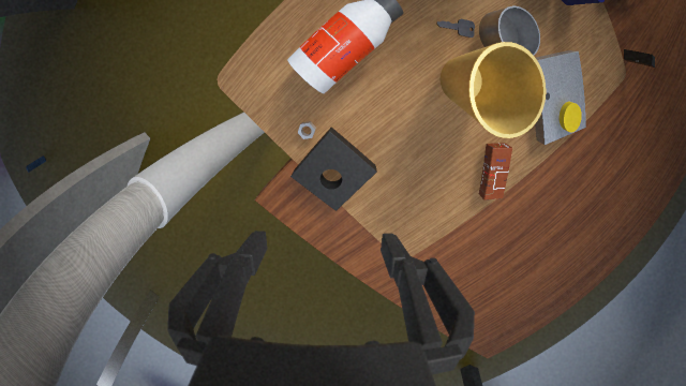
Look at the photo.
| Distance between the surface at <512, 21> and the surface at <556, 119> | 124mm |
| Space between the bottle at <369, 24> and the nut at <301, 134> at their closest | 37mm |
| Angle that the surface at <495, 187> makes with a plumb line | 90 degrees |
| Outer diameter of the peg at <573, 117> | 37mm |
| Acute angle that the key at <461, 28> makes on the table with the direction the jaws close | 2 degrees |
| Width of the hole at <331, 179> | 23mm |
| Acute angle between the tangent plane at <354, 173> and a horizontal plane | 0 degrees |
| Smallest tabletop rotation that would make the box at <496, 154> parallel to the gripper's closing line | 82 degrees |
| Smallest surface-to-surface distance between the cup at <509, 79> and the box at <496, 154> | 51mm |
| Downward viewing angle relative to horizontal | 61 degrees |
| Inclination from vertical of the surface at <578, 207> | 90 degrees |
